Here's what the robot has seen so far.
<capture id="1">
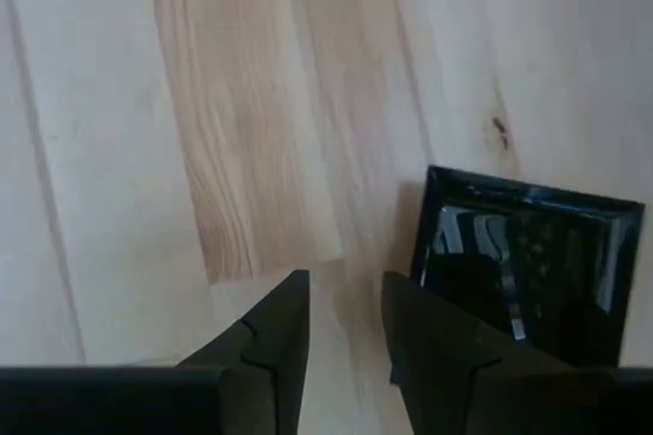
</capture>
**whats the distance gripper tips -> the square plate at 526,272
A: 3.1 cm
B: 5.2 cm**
B

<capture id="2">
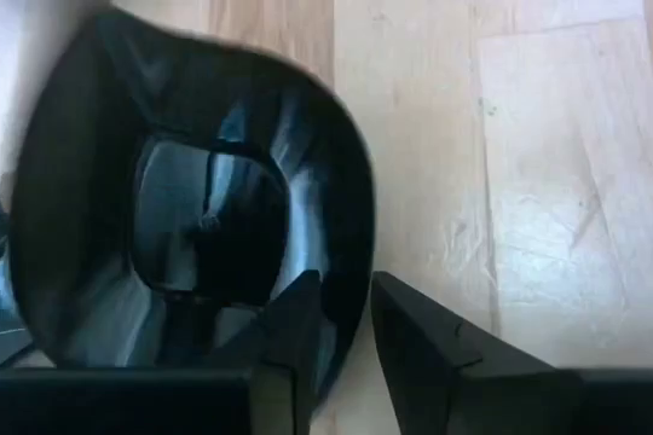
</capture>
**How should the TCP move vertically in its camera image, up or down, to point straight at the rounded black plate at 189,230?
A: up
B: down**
A

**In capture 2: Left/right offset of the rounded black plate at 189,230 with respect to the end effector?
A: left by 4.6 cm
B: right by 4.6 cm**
A

